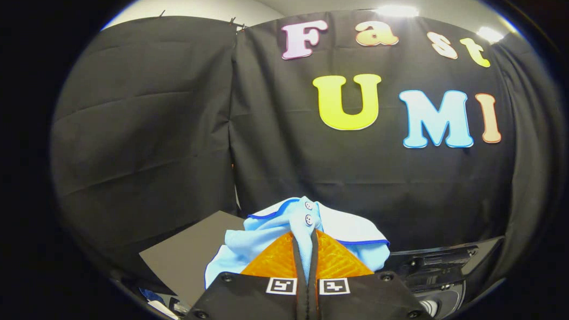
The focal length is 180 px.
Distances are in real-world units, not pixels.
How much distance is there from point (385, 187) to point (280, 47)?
3.286 feet

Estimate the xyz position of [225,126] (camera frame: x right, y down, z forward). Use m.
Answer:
(-0.321, -0.205, 0.903)

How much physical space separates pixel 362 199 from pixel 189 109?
97.4 cm

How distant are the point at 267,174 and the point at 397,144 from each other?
66.7 cm

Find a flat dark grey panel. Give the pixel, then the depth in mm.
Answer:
[192,255], 273 mm

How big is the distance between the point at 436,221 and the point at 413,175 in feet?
1.106

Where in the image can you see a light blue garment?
[262,239]

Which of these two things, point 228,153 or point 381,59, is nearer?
point 381,59

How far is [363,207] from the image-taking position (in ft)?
2.505

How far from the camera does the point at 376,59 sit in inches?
25.14

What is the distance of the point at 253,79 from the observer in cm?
85.0

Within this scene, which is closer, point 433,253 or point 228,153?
point 433,253

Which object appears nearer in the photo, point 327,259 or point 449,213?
point 327,259

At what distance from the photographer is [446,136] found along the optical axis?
0.527 m

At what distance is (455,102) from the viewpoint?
0.473 metres

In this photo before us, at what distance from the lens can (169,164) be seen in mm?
691

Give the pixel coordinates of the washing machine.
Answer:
[440, 270]

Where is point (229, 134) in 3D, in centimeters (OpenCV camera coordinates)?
(-30.3, -15.5, 92.5)

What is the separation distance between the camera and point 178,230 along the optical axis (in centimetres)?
70.2

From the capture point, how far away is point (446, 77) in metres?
0.472
